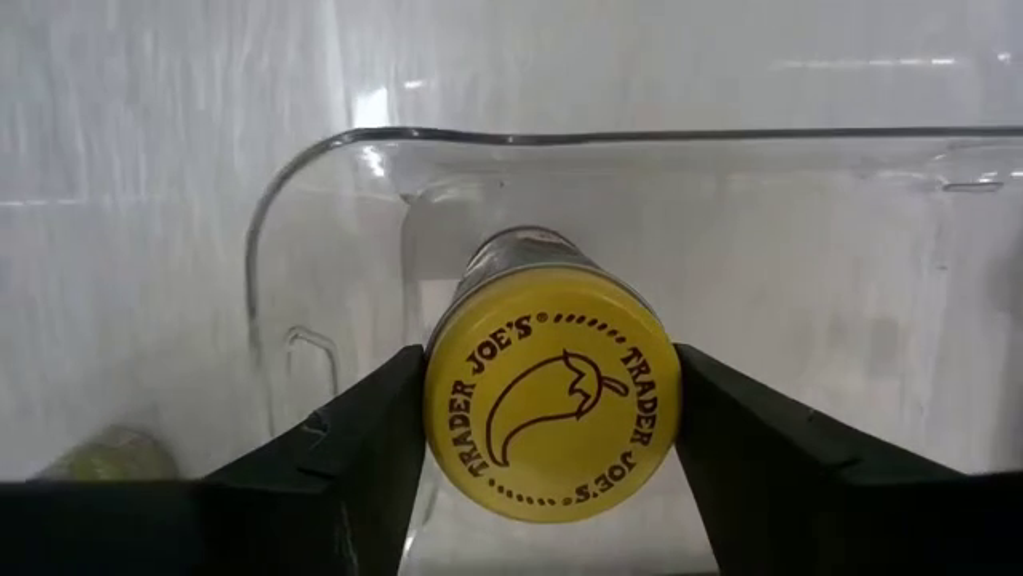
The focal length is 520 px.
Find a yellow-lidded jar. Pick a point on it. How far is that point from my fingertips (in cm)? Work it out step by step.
Where the fingertips would meet: at (559, 375), depth ≈ 10.9 cm
Yellow-lidded jar: at (552, 400), depth ≈ 9.3 cm
Ahead = object depth − fingertip depth = 9.3 − 10.9 = -1.6 cm
Right of the fingertips ≈ -0.3 cm
Down from the fingertips ≈ 0.2 cm
Distance = √(ahead² + right² + down²) = √((-1.6)² + (-0.3)² + 0.2²) = 1.6 cm
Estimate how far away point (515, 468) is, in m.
0.095
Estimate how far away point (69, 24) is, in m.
0.189
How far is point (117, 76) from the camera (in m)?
0.193
